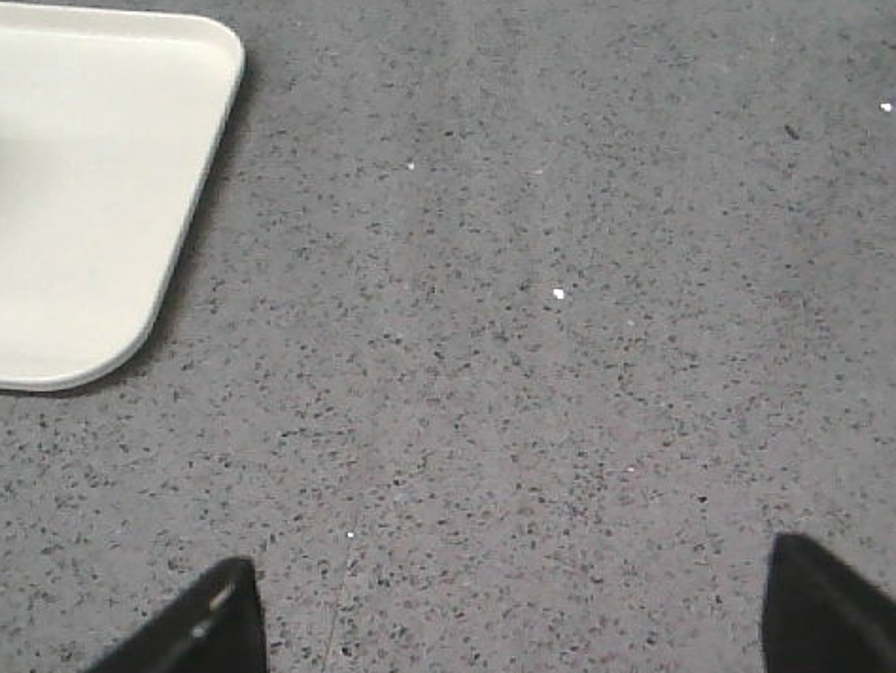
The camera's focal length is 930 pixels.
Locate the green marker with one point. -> I can't see the green marker here.
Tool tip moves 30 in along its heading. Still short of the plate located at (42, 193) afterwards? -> no
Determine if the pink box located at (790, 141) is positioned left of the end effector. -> I don't see a pink box.
